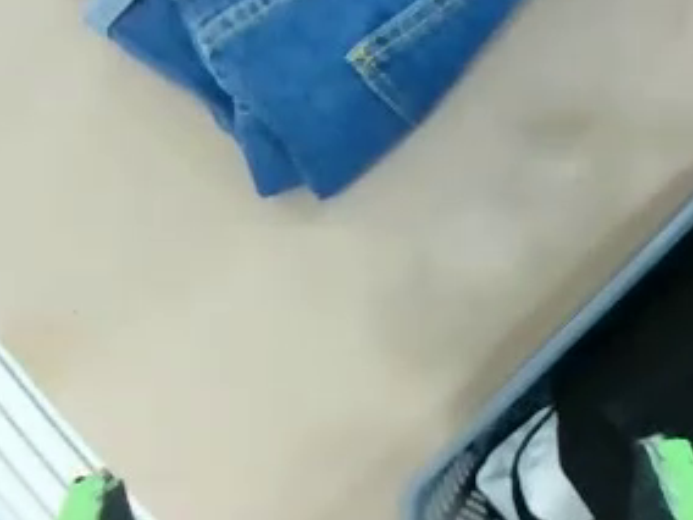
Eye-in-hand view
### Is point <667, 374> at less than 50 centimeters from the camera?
yep

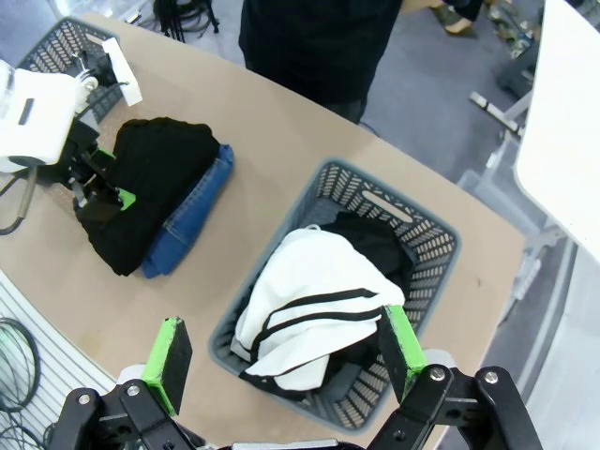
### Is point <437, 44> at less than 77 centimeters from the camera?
nope

